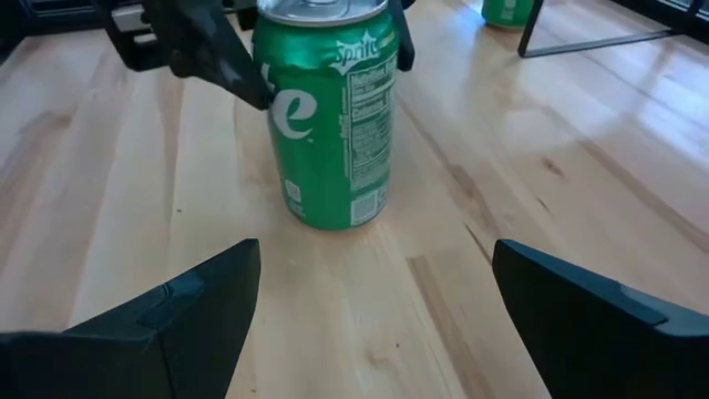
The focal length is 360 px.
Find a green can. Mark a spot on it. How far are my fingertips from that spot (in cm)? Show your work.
Where the fingertips would meet: pixel (388, 259), depth: about 10.9 cm
Green can: pixel (326, 42), depth: about 14.5 cm
Forward = object depth - fingertip depth = 14.5 - 10.9 = 3.6 cm
Right of the fingertips: about -2.1 cm
Down from the fingertips: about -8.1 cm
Distance = sqrt(forward^2 + right^2 + down^2) = sqrt(3.6^2 + (-2.1)^2 + (-8.1)^2) = 9.1 cm
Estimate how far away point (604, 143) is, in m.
0.27
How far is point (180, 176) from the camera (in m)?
0.25
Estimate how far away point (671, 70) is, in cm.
34.4
